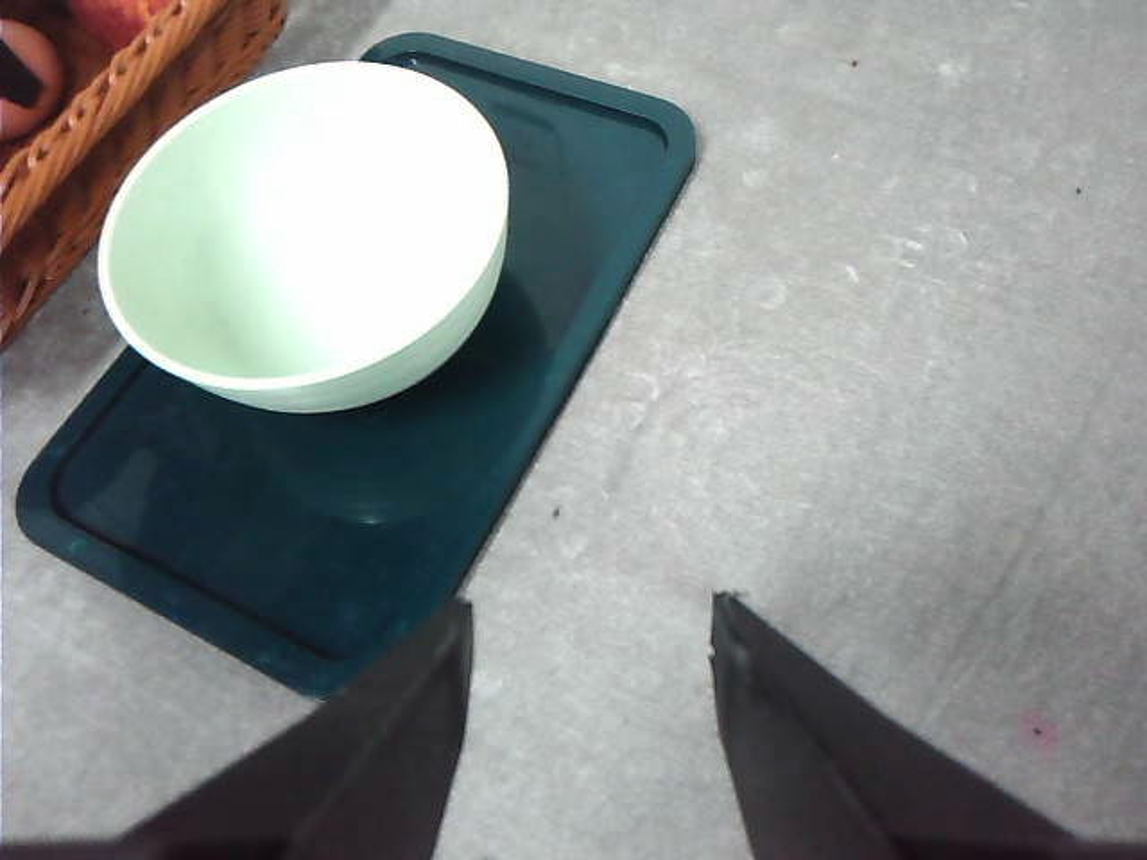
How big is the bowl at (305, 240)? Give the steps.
Real span: about 13.3 cm
Opposite edges: (101, 236), (504, 236)
Apparent span = 504 - 101 = 403 px
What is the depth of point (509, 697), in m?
0.252
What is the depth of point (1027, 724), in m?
0.237
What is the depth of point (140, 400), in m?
0.308
